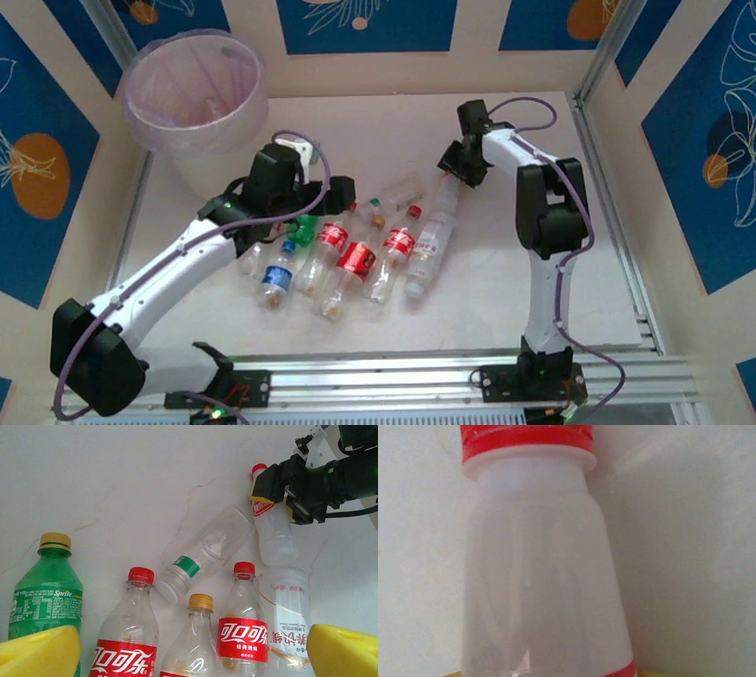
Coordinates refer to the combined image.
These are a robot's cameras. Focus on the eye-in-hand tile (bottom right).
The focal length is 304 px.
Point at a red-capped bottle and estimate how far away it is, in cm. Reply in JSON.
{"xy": [541, 601], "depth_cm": 6.3}
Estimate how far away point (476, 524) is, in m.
0.07
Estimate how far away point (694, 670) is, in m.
0.09
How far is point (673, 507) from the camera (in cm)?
8.1
